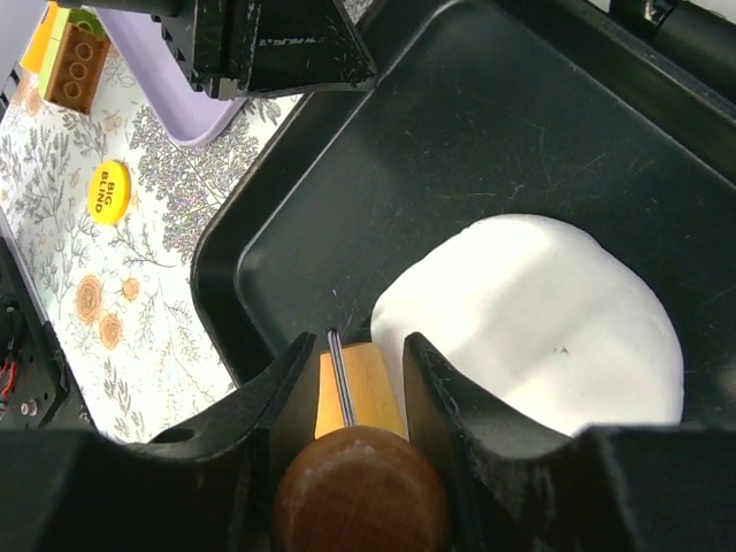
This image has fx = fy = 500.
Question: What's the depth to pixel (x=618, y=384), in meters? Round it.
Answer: 0.18

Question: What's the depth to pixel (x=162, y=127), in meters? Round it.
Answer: 0.34

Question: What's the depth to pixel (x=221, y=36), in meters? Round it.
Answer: 0.18

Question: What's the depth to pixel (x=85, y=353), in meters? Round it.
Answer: 0.39

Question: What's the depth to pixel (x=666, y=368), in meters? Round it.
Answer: 0.18

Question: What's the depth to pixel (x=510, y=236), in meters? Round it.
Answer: 0.21

